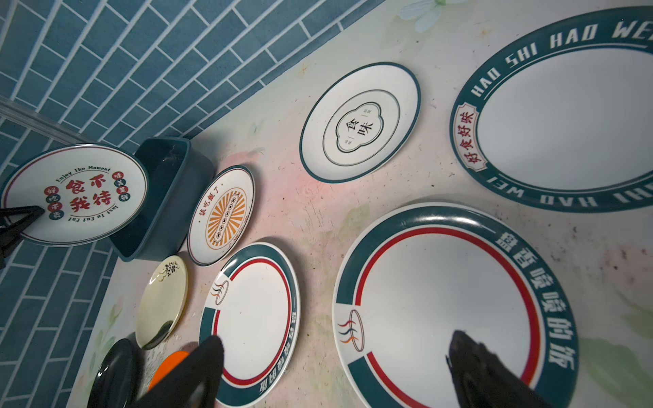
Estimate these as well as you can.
Suppose the image is cut down the middle and the two halves trade places. Would the teal-and-red-rimmed plate at column 438, row 272 then sit in the left-hand half?
Options: no | yes
yes
Which side edge of the image, left or right, would the teal-and-red-rimmed plate at column 438, row 272 reach if pushed sideways along the longest route out?
Options: left | right
left
For a narrow frame that holds only half the photo, left or right, which half should go in so the top plate at column 552, row 118 is included?
Options: right | left
right
